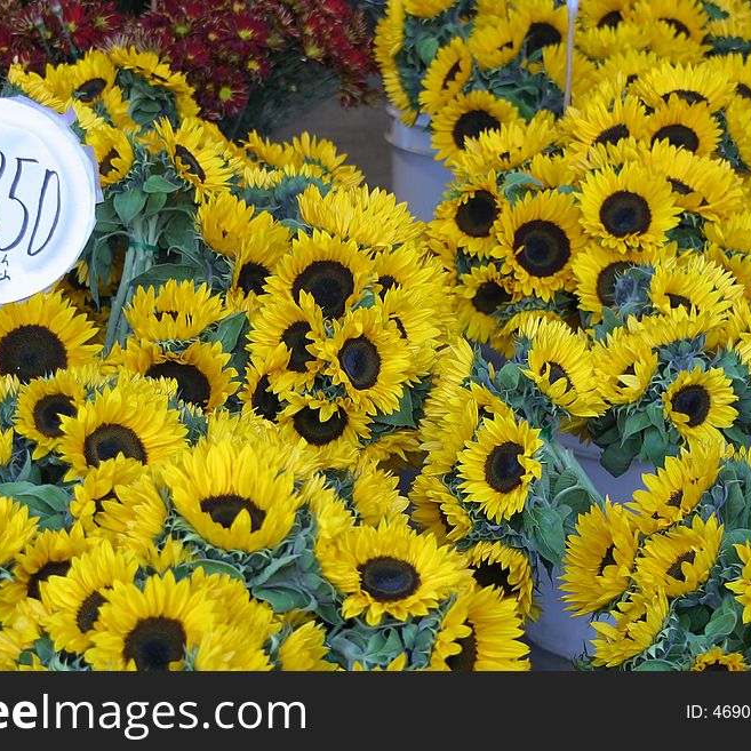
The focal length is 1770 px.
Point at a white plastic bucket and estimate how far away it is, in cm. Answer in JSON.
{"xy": [549, 596], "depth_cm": 182.3}
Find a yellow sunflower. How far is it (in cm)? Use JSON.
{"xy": [391, 572], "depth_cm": 130.5}
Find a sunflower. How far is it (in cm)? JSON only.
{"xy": [165, 630], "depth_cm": 119.9}
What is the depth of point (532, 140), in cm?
200.6
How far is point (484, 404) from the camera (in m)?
1.597
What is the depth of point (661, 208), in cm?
184.1
